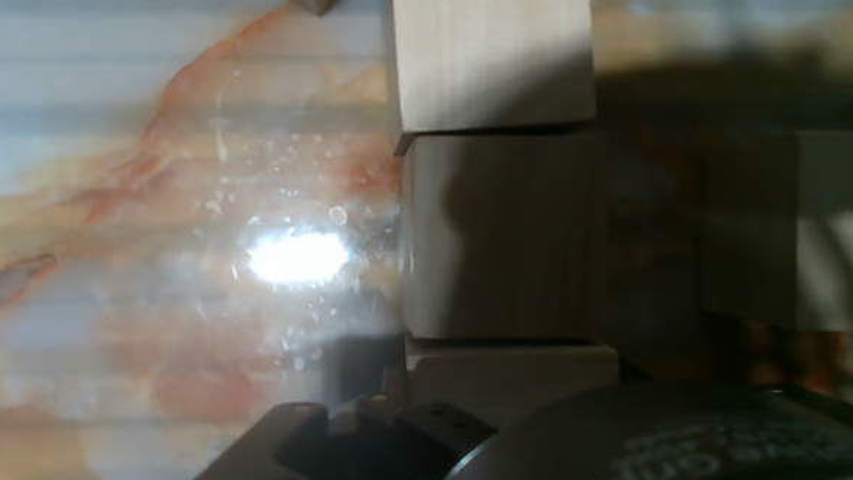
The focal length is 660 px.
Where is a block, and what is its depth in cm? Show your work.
Pixel: (780, 188)
Endpoints: (777, 137), (777, 325)
Size in the image = 325 - 137 = 188 px
Real size: about 5.9 cm
Distance = focal length * real size / size in the image = 660 * 5.9 / 188 = 20.7 cm
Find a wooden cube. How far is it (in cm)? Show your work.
Pixel: (505, 207)
Endpoints: (504, 137), (504, 338)
Size in the image = 338 - 137 = 201 px
Real size: about 6.0 cm
Distance = focal length * real size / size in the image = 660 * 6.0 / 201 = 19.7 cm
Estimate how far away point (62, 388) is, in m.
0.25
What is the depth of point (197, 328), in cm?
25.0
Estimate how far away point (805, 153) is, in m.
0.20
